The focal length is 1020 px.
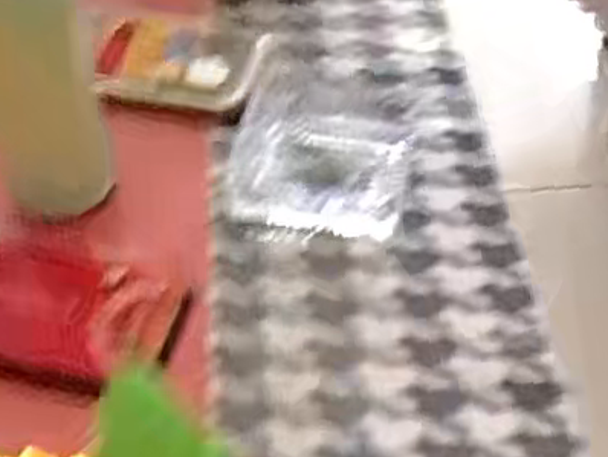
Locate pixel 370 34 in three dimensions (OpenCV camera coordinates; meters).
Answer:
(0.044, -0.127, 0.675)

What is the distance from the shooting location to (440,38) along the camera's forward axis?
69.1 centimetres

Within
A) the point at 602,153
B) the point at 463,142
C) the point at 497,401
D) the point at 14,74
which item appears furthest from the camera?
the point at 602,153

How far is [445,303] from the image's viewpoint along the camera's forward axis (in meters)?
0.533

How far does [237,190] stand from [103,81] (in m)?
0.117

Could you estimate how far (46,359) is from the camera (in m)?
0.505

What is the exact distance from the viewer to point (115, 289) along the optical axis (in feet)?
1.698

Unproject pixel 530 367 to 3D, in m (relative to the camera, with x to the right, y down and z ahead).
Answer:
(0.114, 0.070, 0.503)

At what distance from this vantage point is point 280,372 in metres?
0.503

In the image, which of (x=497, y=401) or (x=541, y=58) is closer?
(x=497, y=401)

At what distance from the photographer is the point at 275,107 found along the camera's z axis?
63.1 cm

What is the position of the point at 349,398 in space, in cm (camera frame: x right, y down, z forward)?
(2.2, 8.3, 49.1)

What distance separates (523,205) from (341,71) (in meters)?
0.639

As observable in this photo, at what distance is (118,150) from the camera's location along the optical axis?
25.14 inches

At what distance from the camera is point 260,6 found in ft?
2.267

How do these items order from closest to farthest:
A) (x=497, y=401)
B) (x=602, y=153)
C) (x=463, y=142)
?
(x=497, y=401), (x=463, y=142), (x=602, y=153)

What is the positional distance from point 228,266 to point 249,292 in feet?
0.071

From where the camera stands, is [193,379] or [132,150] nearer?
[193,379]

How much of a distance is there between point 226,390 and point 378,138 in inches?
7.70

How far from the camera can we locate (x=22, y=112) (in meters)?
0.564

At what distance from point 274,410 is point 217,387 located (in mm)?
30

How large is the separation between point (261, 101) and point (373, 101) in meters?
0.069
